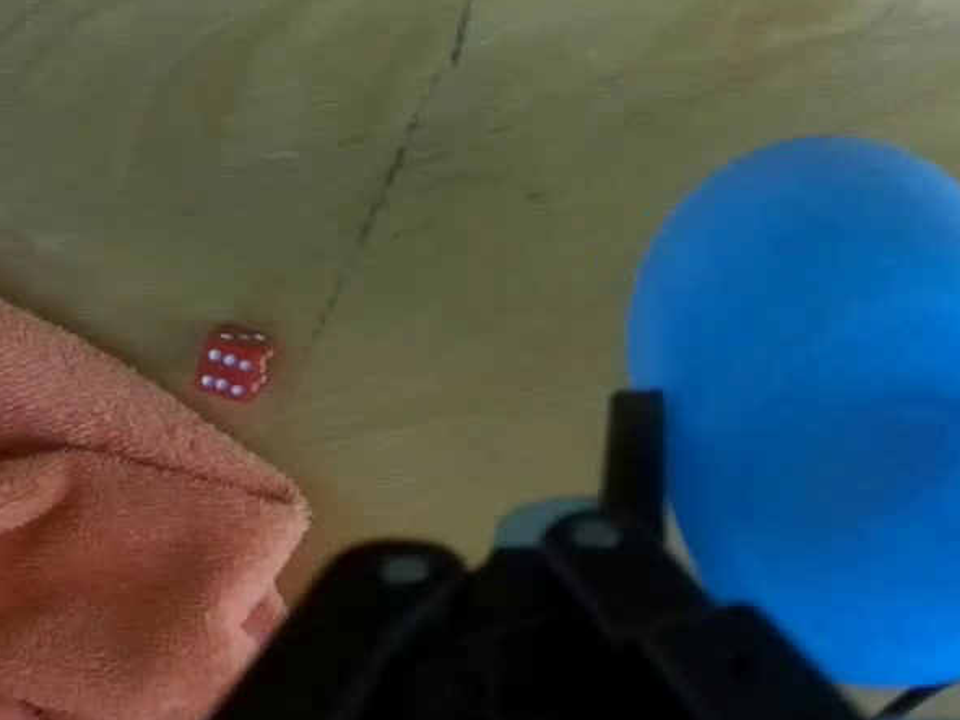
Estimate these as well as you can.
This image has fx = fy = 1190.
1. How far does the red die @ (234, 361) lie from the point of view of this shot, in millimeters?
310 mm
